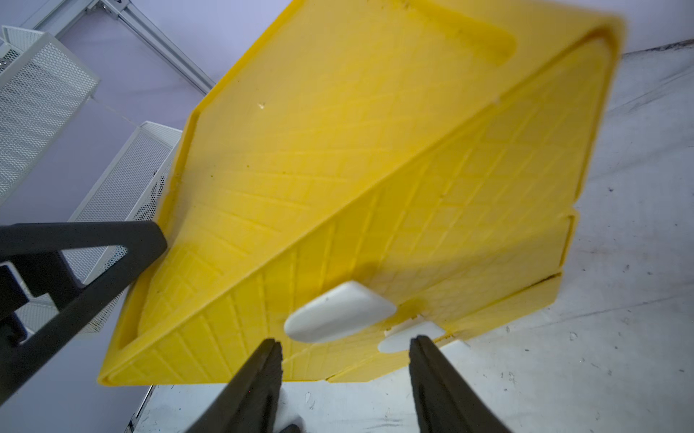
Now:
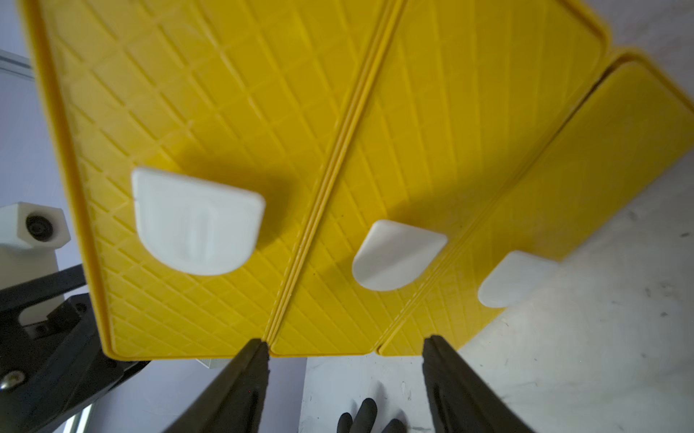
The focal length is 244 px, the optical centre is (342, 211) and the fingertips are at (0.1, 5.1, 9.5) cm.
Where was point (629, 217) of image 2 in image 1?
[506, 329]
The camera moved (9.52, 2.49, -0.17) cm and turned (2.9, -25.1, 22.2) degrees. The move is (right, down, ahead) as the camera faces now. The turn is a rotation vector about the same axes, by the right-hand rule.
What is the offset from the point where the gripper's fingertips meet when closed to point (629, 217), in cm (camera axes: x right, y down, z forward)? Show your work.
Match in image 1: (506, 329)
Lens distortion: small
Without the rotation = (506, 329) rotated by (-2.9, 25.1, -22.2) degrees = (835, 279)
Disparity in x = 835 − 629 = 206 px
Pixels from centre = 835 − 342 = 493 px
Depth = (focal length × move right − pixels from centre × move ahead) / disparity = (244 × 9.52 − 493 × (-0.17)) / 206 = (2322.88 − (-83.81)) / 206 = 2406.69 / 206 = 11.7 cm
Right of the camera = (x − centre x) × depth / focal length = (629 − 342) × 11.7 / 244 = 13.8 cm
Down from the camera = (y − centre y) × depth / focal length = (217 − 211) × 11.7 / 244 = 0.3 cm
From the fingertips = (right, down, depth) − fingertips = (13.8, 0.3, 11.7) − (0.1, 5.1, 9.5) = (13.7, -4.8, 2.2) cm
Between the fingers? no
